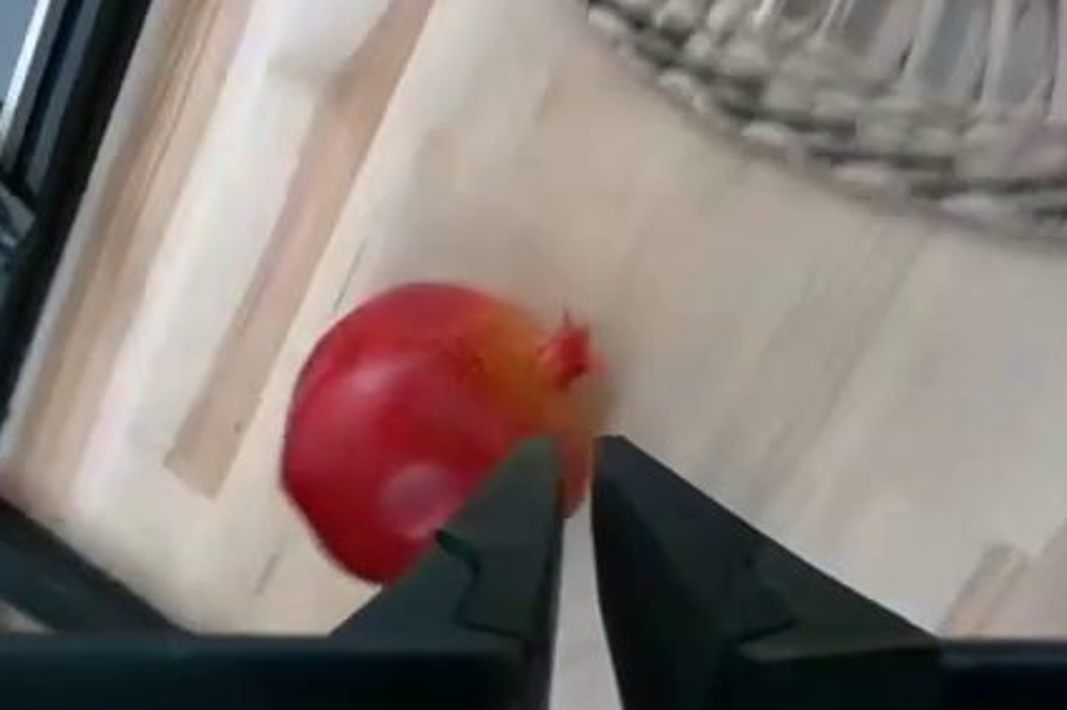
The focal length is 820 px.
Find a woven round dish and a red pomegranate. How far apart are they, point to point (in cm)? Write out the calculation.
Woven round dish: pixel (912, 49), depth ≈ 20.5 cm
Red pomegranate: pixel (421, 421), depth ≈ 19.4 cm
Gap in the image plane ≈ 15.4 cm
Depth gap = 20.5 − 19.4 = 1.1 cm
Straight-line distance = √(gap in the image plane² + depth gap²) = √(15.4² + 1.1²) = 15.4 cm
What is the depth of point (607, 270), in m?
0.24
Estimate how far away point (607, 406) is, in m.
0.24
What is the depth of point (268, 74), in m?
0.26
